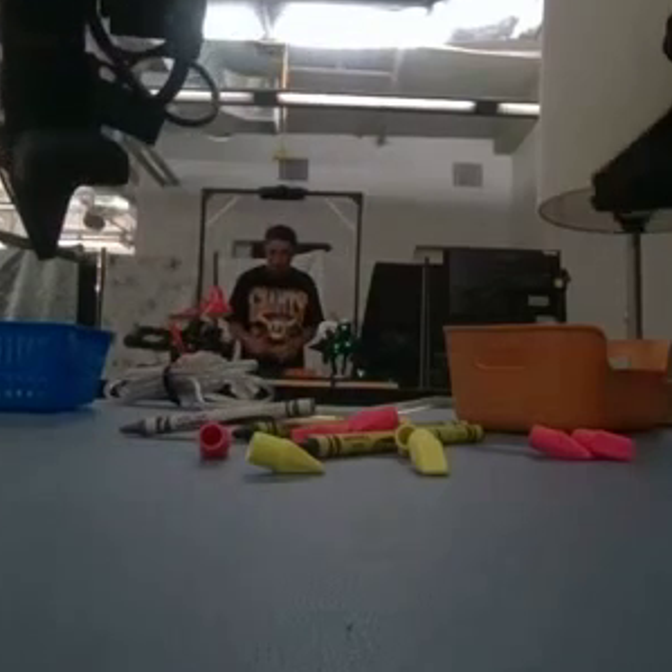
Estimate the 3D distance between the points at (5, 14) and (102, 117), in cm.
8.3
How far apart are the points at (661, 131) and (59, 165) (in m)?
0.346
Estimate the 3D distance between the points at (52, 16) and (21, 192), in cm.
11.6
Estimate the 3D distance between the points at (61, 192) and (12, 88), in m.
0.075
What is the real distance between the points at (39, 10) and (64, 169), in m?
0.108
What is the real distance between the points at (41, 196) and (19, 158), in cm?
7.2
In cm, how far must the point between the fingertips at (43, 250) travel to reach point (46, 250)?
0.8
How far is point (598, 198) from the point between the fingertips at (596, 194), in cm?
1.5
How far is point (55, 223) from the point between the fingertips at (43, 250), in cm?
2.8
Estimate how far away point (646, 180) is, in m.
0.414
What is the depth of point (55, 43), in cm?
46.6
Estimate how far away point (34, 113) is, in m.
0.476
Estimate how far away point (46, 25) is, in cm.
45.9
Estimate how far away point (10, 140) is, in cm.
50.9
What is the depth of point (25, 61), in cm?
46.4
